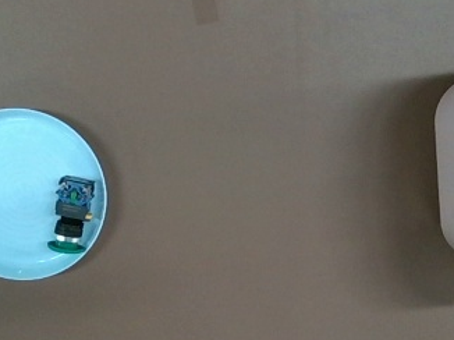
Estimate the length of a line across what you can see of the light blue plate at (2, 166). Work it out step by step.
Physical size ≈ 18.3 cm
Edges: (19, 109), (19, 279)
Size in pixels = 279 - 109 = 170 px
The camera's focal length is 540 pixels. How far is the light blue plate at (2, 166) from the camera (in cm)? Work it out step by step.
Distance from the camera = focal length · physical size / size in pixels = 540 · 18.3 / 170 = 58.1 cm
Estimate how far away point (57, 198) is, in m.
0.56
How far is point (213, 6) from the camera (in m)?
0.56
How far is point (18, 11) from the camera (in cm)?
55.6
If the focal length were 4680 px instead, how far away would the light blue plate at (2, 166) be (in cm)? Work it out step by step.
Distance from the camera = focal length · physical size / size in pixels = 4680 · 18.3 / 170 = 503.8 cm
